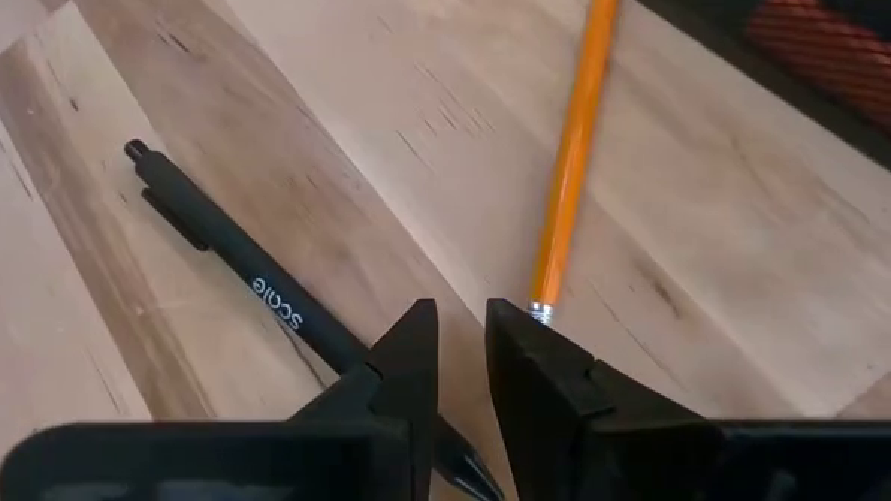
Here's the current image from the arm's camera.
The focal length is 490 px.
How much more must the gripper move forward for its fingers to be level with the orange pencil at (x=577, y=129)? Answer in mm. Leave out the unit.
30
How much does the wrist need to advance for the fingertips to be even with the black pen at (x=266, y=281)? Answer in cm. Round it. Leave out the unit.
2
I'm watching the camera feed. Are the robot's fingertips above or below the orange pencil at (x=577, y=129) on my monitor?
below
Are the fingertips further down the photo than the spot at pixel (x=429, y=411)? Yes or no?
no
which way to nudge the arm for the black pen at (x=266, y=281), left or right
left
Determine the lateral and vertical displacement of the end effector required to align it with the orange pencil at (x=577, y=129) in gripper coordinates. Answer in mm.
29 right and 37 up
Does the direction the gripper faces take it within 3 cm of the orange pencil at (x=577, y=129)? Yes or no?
no
